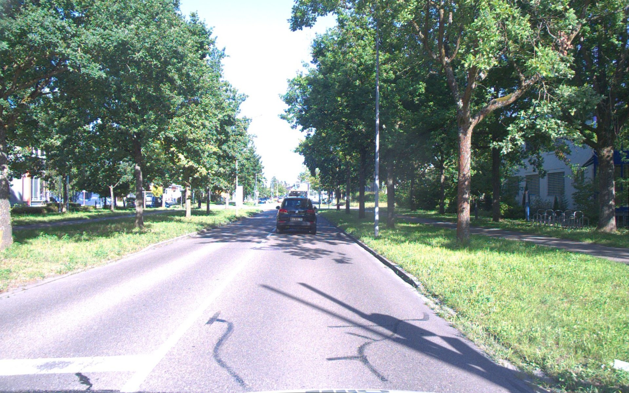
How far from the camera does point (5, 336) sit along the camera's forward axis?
616 centimetres

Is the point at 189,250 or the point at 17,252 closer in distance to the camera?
the point at 17,252

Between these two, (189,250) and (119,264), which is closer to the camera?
(119,264)

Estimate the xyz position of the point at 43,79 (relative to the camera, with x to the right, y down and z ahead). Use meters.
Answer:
(-7.25, -2.84, 13.87)

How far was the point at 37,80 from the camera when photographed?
49.6 feet

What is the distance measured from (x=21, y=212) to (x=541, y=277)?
4014 centimetres

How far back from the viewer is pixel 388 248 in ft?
49.9

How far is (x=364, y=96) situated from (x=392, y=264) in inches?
451

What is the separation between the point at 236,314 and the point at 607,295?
552 cm

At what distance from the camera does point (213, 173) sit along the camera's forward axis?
1428 inches

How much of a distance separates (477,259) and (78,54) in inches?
378

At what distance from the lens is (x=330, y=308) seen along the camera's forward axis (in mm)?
7734

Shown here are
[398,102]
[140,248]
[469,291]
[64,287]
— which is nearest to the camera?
[469,291]

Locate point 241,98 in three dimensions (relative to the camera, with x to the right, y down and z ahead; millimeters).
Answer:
(-5710, -6637, 38808)

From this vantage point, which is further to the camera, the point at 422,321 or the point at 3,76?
the point at 3,76

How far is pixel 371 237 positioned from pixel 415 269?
922 cm

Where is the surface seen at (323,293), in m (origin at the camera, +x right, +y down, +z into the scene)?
(0.07, 1.61, 8.94)

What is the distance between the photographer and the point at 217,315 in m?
7.04

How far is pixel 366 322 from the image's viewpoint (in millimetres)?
6960

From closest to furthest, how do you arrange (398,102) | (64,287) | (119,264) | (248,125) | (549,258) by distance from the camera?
(64,287)
(549,258)
(119,264)
(398,102)
(248,125)

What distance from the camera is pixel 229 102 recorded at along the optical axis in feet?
127

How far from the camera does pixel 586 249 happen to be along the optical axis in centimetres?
1640

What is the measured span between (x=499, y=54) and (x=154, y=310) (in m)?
6.12
